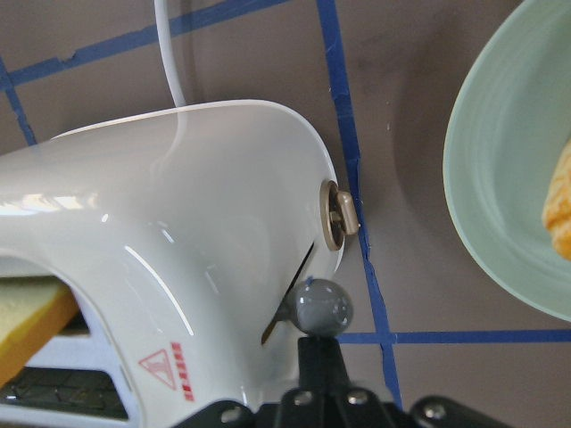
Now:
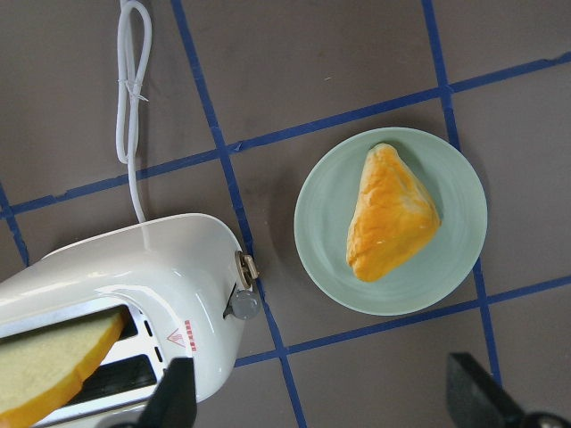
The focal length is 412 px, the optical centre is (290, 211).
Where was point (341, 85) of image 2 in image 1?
out of view
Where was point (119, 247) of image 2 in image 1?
[102, 149]
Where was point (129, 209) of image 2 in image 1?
[164, 84]
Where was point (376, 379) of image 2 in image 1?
[539, 408]
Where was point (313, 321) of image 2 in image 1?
[447, 304]
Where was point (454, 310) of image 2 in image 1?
out of view
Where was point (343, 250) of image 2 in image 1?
[538, 195]
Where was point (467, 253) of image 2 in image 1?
out of view
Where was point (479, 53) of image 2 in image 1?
out of view
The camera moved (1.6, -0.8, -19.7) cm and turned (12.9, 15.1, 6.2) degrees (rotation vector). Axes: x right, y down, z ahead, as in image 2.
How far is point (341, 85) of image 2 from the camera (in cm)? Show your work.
Same point in image 1: out of view, so can't triangulate
Depth ≈ 42.5 cm
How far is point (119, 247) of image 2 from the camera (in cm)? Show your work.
Same point in image 1: (102, 149)
Lens distortion: small
Corrected for the turn = (102, 149) rotated by (-12.9, -15.1, -6.2) degrees = (-52, 271)
Parallax in x = -52 − 119 = -171 px
Pixels from centre = -52 − 290 = -342 px
Depth = (focal length × move right − pixels from centre × move ahead) ÷ parallax = (412 × 1.6 − (-342) × (-19.7)) ÷ (-171) = (659.2 − 6737.4) ÷ (-171) = -6078.2 ÷ (-171) = 35.5 cm
